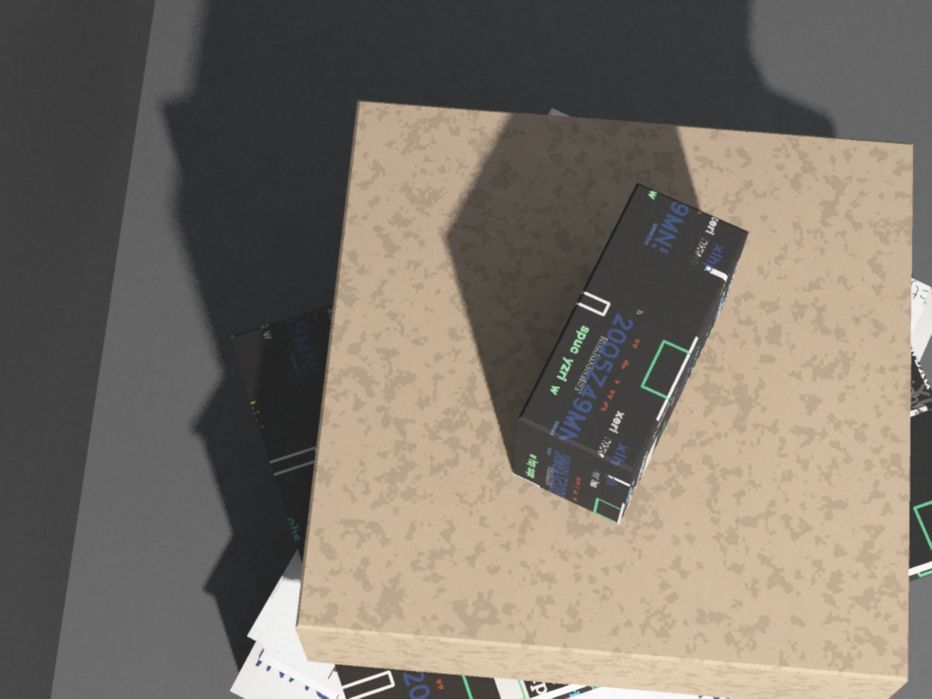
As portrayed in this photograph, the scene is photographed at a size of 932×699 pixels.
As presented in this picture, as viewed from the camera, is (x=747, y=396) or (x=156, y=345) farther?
(x=156, y=345)

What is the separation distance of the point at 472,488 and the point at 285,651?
8.7cm

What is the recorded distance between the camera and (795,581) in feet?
1.598

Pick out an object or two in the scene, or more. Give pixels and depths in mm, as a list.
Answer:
- box (734, 475): 497 mm

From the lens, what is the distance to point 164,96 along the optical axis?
2.233ft

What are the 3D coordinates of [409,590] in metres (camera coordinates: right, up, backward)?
(-0.014, -0.059, -0.486)

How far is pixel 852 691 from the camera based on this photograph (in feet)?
1.629

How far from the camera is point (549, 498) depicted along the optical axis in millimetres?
495

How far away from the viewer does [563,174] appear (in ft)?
1.724

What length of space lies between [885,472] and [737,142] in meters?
0.098

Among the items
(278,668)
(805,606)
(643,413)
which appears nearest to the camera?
(643,413)

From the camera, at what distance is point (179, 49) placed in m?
0.687

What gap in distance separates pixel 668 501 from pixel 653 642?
0.036m

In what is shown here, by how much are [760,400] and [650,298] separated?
0.057 meters

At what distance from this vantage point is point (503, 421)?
0.501m

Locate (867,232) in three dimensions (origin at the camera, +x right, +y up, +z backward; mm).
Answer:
(106, 31, -520)

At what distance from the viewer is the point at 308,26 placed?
2.264ft

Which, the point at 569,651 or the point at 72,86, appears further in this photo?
the point at 72,86
